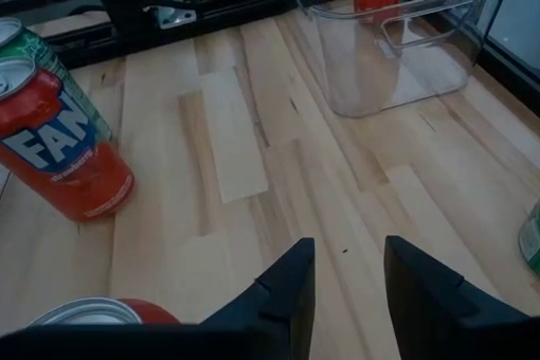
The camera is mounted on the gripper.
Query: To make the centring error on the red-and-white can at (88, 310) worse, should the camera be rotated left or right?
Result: right
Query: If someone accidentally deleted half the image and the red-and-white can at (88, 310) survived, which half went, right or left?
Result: right
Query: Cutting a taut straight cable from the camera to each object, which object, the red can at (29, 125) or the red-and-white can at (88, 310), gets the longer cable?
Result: the red can
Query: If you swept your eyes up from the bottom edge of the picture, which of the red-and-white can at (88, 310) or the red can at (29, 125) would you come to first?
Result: the red-and-white can
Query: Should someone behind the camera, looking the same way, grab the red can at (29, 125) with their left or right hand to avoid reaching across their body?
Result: left
